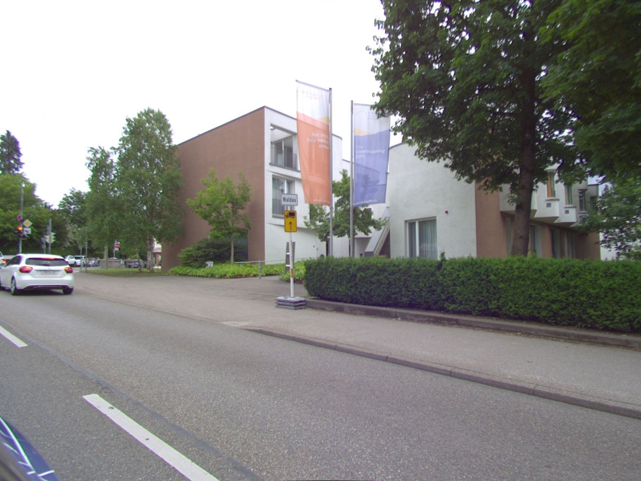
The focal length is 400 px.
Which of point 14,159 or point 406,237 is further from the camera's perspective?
point 14,159

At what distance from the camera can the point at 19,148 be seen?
230ft

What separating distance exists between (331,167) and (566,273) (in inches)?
327

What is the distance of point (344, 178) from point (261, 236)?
6.30 meters

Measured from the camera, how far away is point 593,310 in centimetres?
691

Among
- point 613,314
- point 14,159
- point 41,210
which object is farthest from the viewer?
point 14,159

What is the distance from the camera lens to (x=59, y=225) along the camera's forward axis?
183 feet

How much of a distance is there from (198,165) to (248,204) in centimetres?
714

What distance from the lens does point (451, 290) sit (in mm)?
8636

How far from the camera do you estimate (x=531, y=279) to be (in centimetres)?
757

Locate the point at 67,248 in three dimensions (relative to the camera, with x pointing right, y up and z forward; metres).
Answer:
(-36.77, -1.13, 59.17)

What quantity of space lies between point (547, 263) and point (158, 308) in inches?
385

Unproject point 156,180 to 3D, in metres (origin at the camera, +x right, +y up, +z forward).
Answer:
(-10.63, 3.79, 26.27)

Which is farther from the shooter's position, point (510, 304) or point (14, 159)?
point (14, 159)

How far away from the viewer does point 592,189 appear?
31.5 m

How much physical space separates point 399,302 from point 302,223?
18017 mm

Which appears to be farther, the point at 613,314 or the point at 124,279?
the point at 124,279

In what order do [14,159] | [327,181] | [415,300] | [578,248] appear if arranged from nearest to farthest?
[415,300] < [327,181] < [578,248] < [14,159]

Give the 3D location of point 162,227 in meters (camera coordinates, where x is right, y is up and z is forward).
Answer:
(-13.19, 1.04, 33.71)

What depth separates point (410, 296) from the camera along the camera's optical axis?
9386mm

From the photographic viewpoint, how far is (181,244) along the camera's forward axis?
3138cm

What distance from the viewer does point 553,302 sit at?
7301mm

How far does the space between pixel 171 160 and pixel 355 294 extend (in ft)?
77.3
